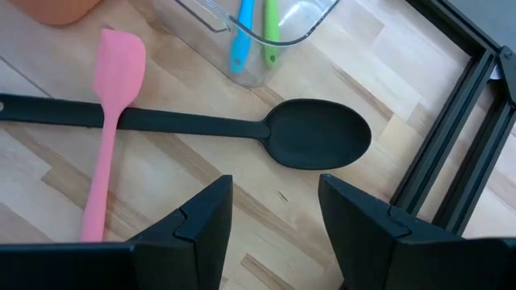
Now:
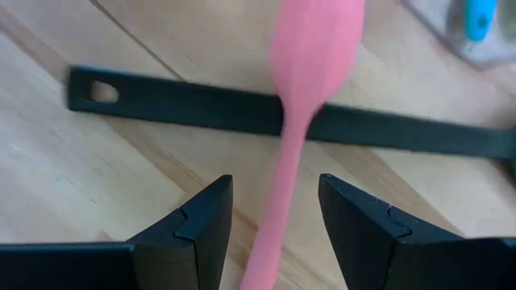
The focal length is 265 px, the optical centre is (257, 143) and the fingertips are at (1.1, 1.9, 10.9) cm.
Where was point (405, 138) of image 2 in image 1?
[190, 127]
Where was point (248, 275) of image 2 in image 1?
[86, 213]
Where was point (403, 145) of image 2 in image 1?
[189, 131]
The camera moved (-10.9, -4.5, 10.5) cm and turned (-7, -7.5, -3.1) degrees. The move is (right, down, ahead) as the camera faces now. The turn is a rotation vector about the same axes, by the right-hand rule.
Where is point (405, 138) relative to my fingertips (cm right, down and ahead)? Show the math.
Same point in image 1: (190, 127)
Lens distortion: small
Without the rotation = (190, 127) rotated by (7, 7.5, 3.1) degrees = (227, 92)
Parallax in x = 227 - 405 = -178 px
Pixels from centre = 227 - 257 = -30 px
Depth = (focal length * move right - pixels from centre * move ahead) / parallax = (265 * (-10.9) - (-30) * 10.5) / (-178) = (-2888.5 - (-315)) / (-178) = -2573.5 / (-178) = 14.5 cm
Right of the camera = (x - centre x) * depth / focal length = (405 - 257) * 14.5 / 265 = 8.1 cm
Down from the camera = (y - centre y) * depth / focal length = (138 - 143) * 14.5 / 265 = -0.3 cm
Offset = (right, down, depth) - fingertips = (8.1, -0.3, 14.5) - (1.1, 1.9, 10.9) = (7.0, -2.2, 3.6) cm
Between the fingers? no
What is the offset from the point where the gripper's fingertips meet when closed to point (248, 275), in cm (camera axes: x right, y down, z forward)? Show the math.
Same point in image 1: (86, 213)
Lens distortion: small
Without the rotation = (86, 213) rotated by (7, 7.5, 3.1) degrees = (132, 168)
Parallax in x = 132 - 248 = -116 px
Pixels from centre = 132 - 257 = -125 px
Depth = (focal length * move right - pixels from centre * move ahead) / parallax = (265 * (-10.9) - (-125) * 10.5) / (-116) = (-2888.5 - (-1312.5)) / (-116) = -1576 / (-116) = 13.6 cm
Right of the camera = (x - centre x) * depth / focal length = (248 - 257) * 13.6 / 265 = -0.5 cm
Down from the camera = (y - centre y) * depth / focal length = (275 - 143) * 13.6 / 265 = 6.8 cm
Offset = (right, down, depth) - fingertips = (-0.5, 6.8, 13.6) - (1.1, 1.9, 10.9) = (-1.6, 4.9, 2.7) cm
Between the fingers? no
